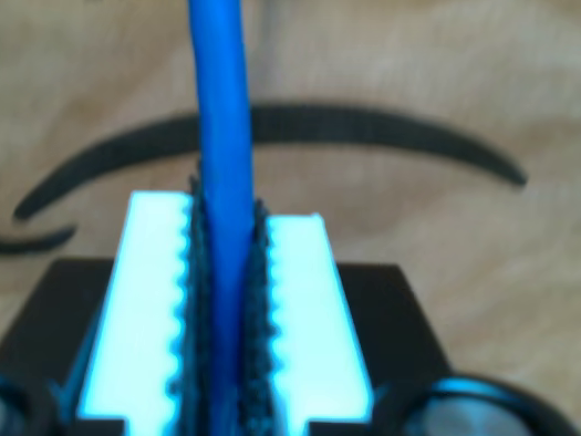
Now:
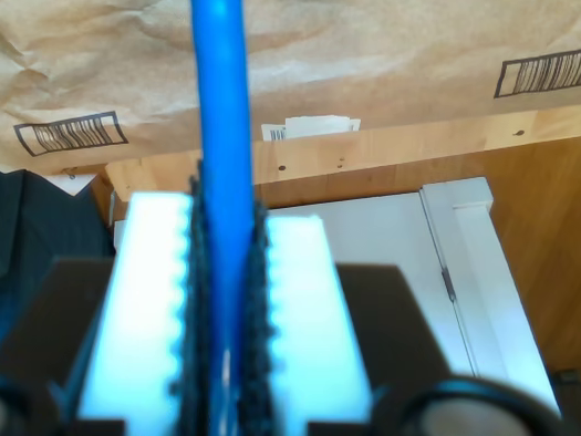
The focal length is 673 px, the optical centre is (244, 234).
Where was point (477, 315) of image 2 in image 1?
out of view
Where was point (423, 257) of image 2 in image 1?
out of view
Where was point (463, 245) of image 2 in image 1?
out of view
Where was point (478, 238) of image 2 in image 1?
out of view
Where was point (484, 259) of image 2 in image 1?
out of view
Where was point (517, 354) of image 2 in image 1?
out of view
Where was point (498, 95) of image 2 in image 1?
out of view
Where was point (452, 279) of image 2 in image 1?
out of view
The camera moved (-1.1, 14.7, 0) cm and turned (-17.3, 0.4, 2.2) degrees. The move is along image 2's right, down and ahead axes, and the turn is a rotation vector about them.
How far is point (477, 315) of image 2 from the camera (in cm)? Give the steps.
Same point in image 1: out of view, so can't triangulate
Depth ~ 190.6 cm
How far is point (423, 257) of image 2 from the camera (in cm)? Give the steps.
Same point in image 1: out of view, so can't triangulate
Depth ~ 201.6 cm
